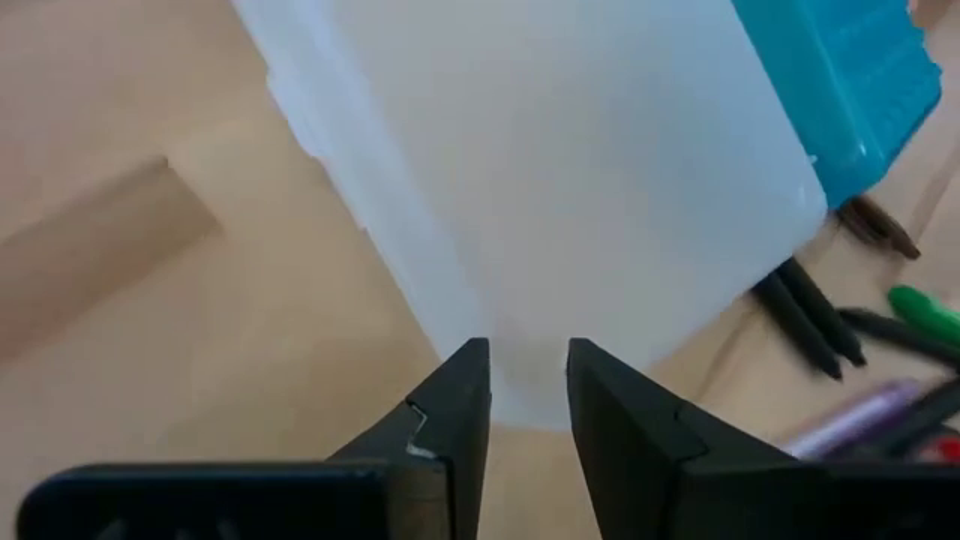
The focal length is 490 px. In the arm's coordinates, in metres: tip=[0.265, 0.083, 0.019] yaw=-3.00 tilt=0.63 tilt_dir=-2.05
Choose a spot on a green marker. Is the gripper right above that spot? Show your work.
Green marker: at (921, 309)
Spot straight below the gripper: (481, 359)
Offset right in the image ≈ 0.197 m
Offset up in the image ≈ 0.018 m
Image right, in the arm's axes = (cos(yaw), sin(yaw)) = (cos(-3.00), sin(-3.00)) = (-0.990, -0.141)
Image up, in the arm's axes = (-sin(yaw), cos(yaw)) = (0.141, -0.990)
Move = offset right × image right + offset up × image up = 0.197 × (-0.990, -0.141) + 0.018 × (0.141, -0.990) = (-0.192, -0.046) m
Goal = tip + move = (0.265, 0.083) + (-0.192, -0.046) = (0.073, 0.037) m
Length of the move = √((-0.192)² + (-0.046)²) = 0.197 m
Lined up (within 0.02 m)? 0.197 ≥ 0.02, so no
